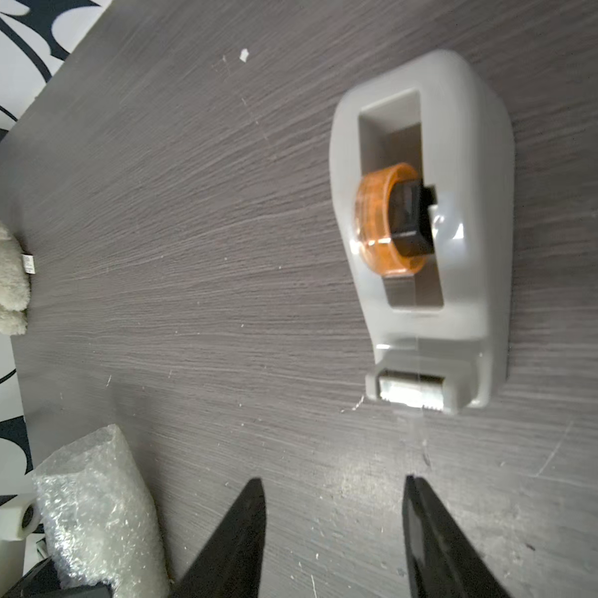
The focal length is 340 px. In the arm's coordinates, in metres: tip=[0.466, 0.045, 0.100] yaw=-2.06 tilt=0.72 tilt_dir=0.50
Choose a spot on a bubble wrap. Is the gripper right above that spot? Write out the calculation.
Bubble wrap: pixel (97, 509)
Where the gripper would land: (447, 400)
Offset right in the image: about -0.283 m
Offset up in the image: about -0.139 m
Image right, in the arm's axes = (cos(yaw), sin(yaw)) = (cos(-2.06), sin(-2.06)) = (-0.470, -0.883)
Image up, in the arm's axes = (-sin(yaw), cos(yaw)) = (0.883, -0.470)
Move = offset right * image right + offset up * image up = -0.283 * (-0.470, -0.883) + (-0.139) * (0.883, -0.470) = (0.010, 0.315) m
Goal = tip + move = (0.466, 0.045) + (0.010, 0.315) = (0.476, 0.360) m
Distance to move = sqrt(0.010^2 + 0.315^2) = 0.315 m
Lined up (within 0.02 m)? 0.315 >= 0.02, so no
